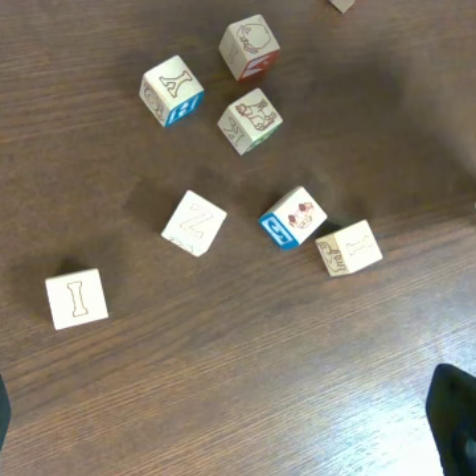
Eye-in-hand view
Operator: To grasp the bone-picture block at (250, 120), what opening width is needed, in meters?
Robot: 0.038 m
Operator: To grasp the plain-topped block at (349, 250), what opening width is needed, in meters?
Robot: 0.038 m
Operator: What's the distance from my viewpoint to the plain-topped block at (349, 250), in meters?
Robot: 0.301 m
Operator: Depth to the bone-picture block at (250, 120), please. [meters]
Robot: 0.299 m
